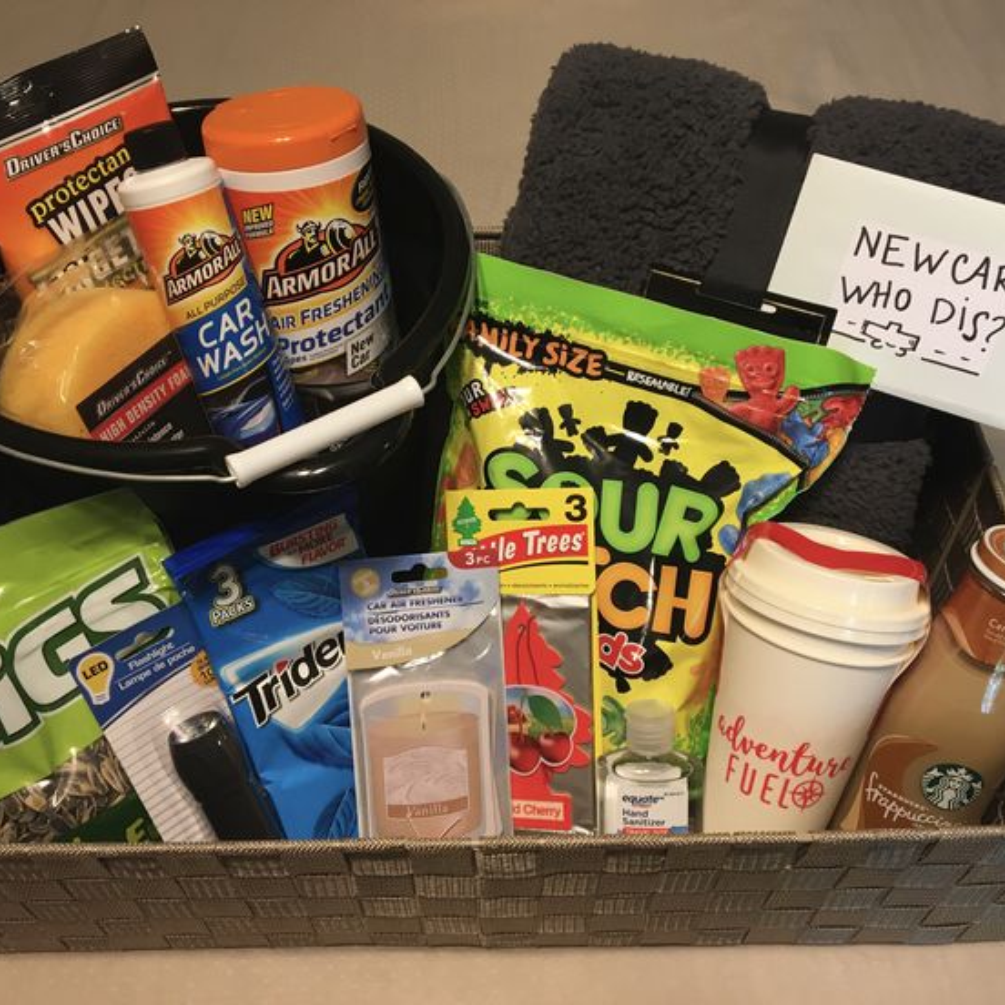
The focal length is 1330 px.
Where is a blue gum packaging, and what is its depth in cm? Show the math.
Position in the image: (283, 654)
Endpoints: (261, 523), (315, 836)
Size in pixels = √((315 − 261)² + (836 − 523)²) = 318 px
Actual size ≈ 15.3 cm
Depth = focal length × actual size / size in pixels = 1330 × 15.3 / 318 = 64.0 cm
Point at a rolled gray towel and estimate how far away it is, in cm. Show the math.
Position in the image: (687, 186)
Endpoints: (548, 84), (923, 412)
Size in pixels = √((923 − 548)² + (412 − 84)²) = 498 px
Actual size ≈ 25.5 cm
Depth = focal length × actual size / size in pixels = 1330 × 25.5 / 498 = 68.1 cm
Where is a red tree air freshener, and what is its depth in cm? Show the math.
Position in the image: (541, 641)
Endpoints: (519, 492), (567, 831)
Size in pixels = √((567 − 519)² + (831 − 492)²) = 342 px
Actual size ≈ 16.9 cm
Depth = focal length × actual size / size in pixels = 1330 × 16.9 / 342 = 65.7 cm
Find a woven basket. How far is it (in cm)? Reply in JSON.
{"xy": [541, 874], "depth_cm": 57.4}
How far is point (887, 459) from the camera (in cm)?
68.7
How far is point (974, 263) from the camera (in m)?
0.640
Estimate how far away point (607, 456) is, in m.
0.679
